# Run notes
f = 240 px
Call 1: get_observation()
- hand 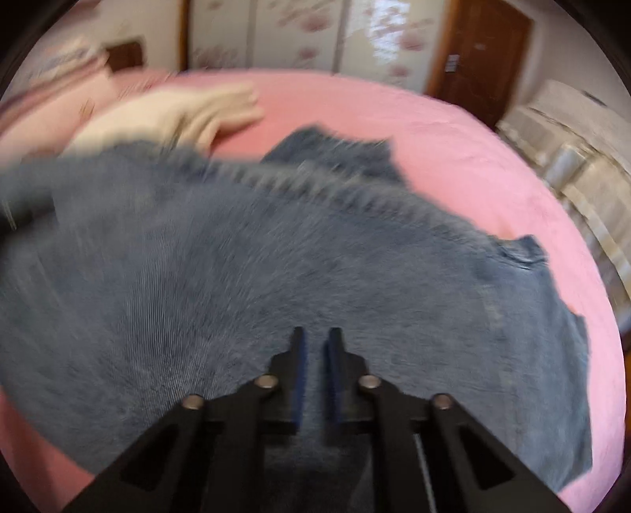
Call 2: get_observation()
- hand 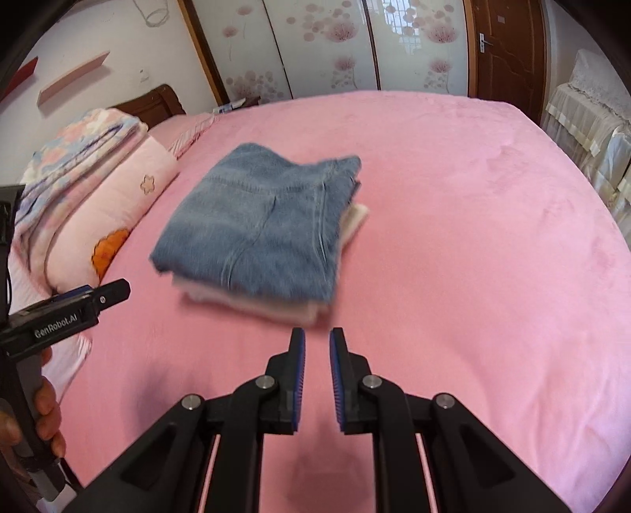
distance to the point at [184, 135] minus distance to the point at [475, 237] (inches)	23.5
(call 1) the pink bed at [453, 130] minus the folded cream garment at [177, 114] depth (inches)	11.4
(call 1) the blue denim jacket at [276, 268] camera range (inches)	5.4
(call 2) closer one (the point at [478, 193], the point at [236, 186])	point at [236, 186]
